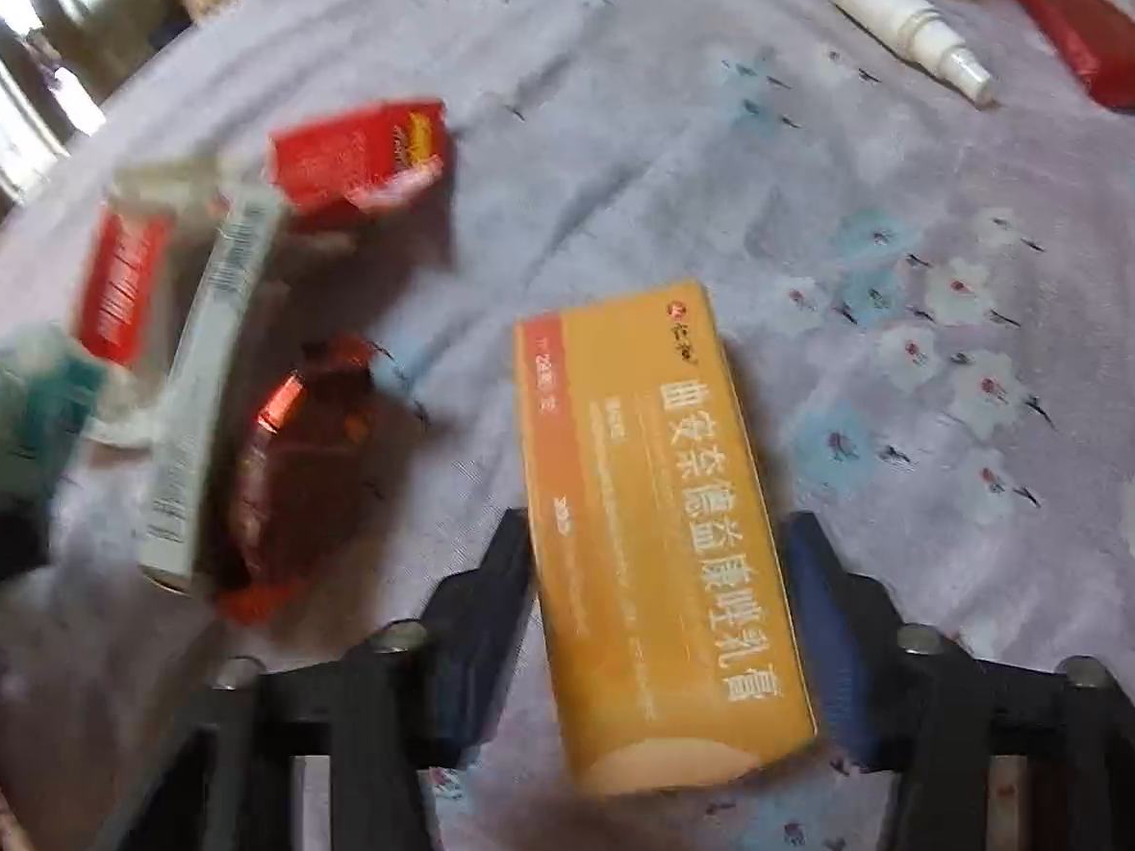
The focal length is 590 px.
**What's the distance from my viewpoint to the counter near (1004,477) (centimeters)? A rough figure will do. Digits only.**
13

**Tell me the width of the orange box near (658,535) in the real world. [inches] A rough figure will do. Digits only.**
2

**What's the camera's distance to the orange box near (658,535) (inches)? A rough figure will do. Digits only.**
4

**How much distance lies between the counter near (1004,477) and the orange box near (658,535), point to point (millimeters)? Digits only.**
92

